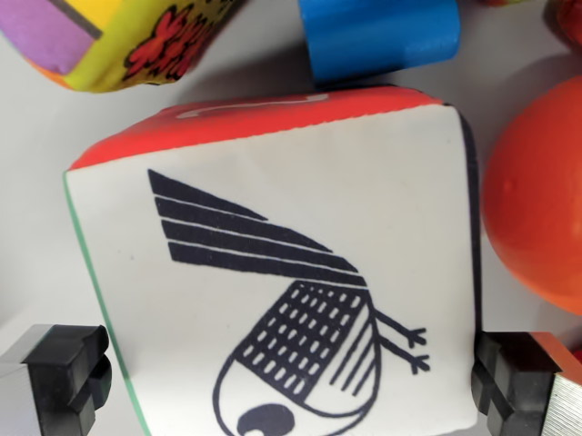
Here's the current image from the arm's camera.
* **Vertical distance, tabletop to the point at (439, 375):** 7.9 cm
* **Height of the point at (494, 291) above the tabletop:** 0.0 cm
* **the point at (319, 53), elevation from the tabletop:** 3.2 cm
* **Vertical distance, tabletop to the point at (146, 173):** 7.9 cm
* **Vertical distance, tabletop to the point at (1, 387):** 9.4 cm
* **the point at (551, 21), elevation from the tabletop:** 0.0 cm
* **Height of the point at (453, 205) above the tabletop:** 7.8 cm
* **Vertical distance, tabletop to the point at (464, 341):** 7.8 cm
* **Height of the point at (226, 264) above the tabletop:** 7.9 cm
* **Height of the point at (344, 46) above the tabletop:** 3.3 cm
